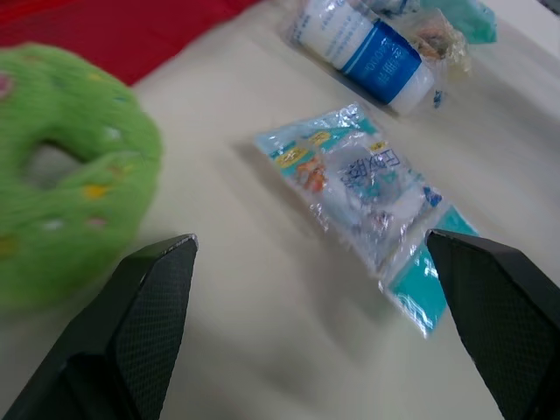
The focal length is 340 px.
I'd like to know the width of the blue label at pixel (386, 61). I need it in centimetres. 3.2 cm.
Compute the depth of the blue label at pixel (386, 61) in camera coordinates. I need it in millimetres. 188 mm.
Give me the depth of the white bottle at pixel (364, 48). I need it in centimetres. 18.7 cm.
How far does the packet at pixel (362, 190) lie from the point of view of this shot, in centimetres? 14.2 cm.
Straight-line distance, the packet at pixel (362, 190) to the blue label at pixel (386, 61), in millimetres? 91 mm.
